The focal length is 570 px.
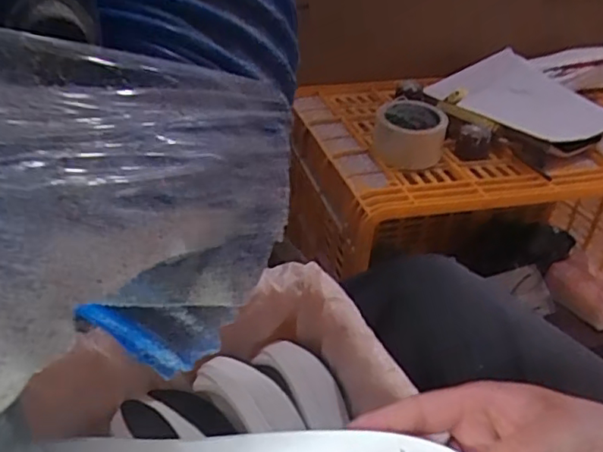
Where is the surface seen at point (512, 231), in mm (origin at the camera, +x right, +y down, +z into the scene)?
(442, 12, 1216)

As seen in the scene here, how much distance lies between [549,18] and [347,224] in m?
0.65

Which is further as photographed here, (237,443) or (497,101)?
(497,101)

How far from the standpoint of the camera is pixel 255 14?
7.54 inches

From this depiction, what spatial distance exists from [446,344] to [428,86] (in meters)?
0.58

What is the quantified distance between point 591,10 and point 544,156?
1.457ft

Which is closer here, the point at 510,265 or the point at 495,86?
the point at 495,86

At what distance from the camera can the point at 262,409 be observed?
1.540ft

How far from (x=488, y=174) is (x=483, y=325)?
1.183 feet

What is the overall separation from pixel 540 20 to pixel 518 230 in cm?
41.5

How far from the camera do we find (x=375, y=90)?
1074mm

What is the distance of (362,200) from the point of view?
0.71 m

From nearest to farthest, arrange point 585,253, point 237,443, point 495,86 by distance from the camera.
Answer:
point 237,443, point 495,86, point 585,253

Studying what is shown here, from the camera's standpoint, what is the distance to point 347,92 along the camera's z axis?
1030 mm

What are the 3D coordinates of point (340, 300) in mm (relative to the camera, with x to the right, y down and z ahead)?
(36, 69, 528)

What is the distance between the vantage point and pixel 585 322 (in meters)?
1.13

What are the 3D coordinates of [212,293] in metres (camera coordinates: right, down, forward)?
(-0.028, 0.021, 0.179)

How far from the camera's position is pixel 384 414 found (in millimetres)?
304

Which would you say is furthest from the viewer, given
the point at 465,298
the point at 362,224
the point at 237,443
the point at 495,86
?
the point at 495,86

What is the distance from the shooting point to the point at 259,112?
18.3cm

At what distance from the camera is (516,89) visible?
1.02 metres

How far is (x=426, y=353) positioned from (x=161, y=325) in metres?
0.39

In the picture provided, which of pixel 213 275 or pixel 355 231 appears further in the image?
pixel 355 231
